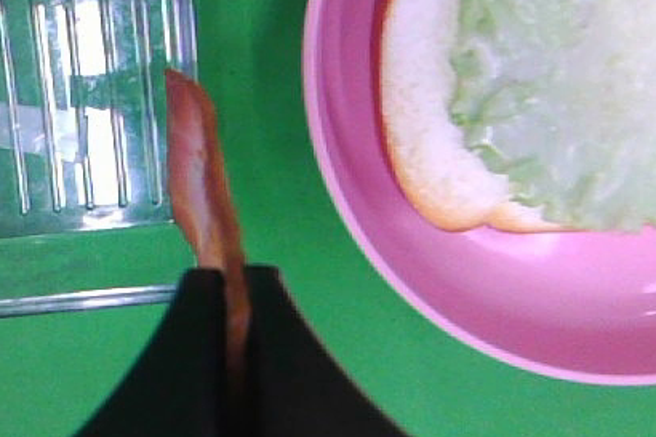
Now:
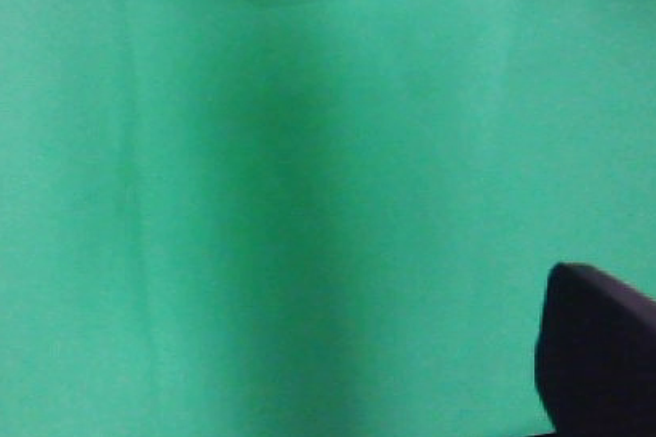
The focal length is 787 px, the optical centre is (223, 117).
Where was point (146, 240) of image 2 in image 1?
out of view
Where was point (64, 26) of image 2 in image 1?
out of view
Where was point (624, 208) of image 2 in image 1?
out of view
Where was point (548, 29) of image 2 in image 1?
hidden
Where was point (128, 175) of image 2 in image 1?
out of view
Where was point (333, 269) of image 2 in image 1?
out of view
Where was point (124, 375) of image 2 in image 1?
out of view
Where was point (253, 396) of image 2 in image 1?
out of view
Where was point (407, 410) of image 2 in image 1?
out of view
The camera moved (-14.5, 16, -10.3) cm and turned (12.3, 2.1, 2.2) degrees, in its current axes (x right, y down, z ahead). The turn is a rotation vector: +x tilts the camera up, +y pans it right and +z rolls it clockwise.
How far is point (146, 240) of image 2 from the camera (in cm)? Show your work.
Match in image 1: out of view, so can't triangulate
Depth by eye ≈ 34.2 cm
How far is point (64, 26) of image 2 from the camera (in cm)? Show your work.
Match in image 1: out of view, so can't triangulate
Depth by eye ≈ 34.3 cm
